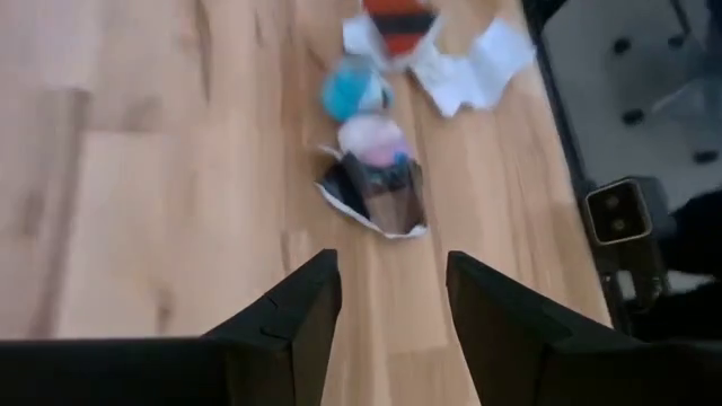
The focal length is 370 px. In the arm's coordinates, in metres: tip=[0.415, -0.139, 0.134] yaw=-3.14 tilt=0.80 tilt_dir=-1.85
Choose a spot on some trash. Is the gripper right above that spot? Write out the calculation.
Trash: at (369, 185)
Going straight down, the gripper lands at: (323, 319)
Gap right in the image ≈ 0.021 m
Gap up in the image ≈ 0.079 m
Image right, in the arm's axes = (cos(yaw), sin(yaw)) = (cos(-3.14), sin(-3.14)) = (-1.000, -0.002)
Image up, in the arm's axes = (-sin(yaw), cos(yaw)) = (0.002, -1.000)
Move = gap right × image right + gap up × image up = 0.021 × (-1.000, -0.002) + 0.079 × (0.002, -1.000) = (-0.021, -0.079) m
Goal = tip + move = (0.415, -0.139) + (-0.021, -0.079) = (0.394, -0.218) m
Distance to move = √((-0.021)² + (-0.079)²) = 0.082 m
Lined up (within 0.02 m)? 0.082 ≥ 0.02, so no
